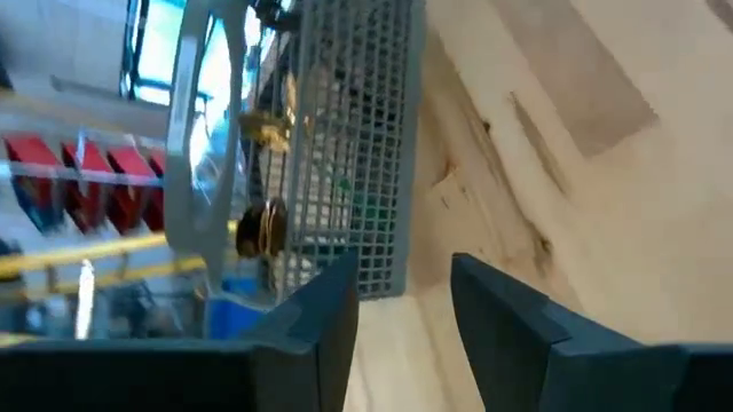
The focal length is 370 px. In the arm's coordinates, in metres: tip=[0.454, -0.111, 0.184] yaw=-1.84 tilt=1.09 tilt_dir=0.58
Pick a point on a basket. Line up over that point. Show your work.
Basket: at (343, 136)
Going straight down, the gripper lands at: (647, 292)
Gap right in the image ≈ -0.168 m
Gap up in the image ≈ 0.138 m
Image right, in the arm's axes = (cos(yaw), sin(yaw)) = (cos(-1.84), sin(-1.84)) = (-0.266, -0.964)
Image up, in the arm's axes = (-sin(yaw), cos(yaw)) = (0.964, -0.266)
Move = gap right · image right + gap up · image up = -0.168 · (-0.266, -0.964) + 0.138 · (0.964, -0.266) = (0.178, 0.125) m
Goal = tip + move = (0.454, -0.111) + (0.178, 0.125) = (0.632, 0.014) m
Length of the move = √(0.178² + 0.125²) = 0.218 m
Lined up to begin with (within 0.02 m)? 0.218 ≥ 0.02, so no
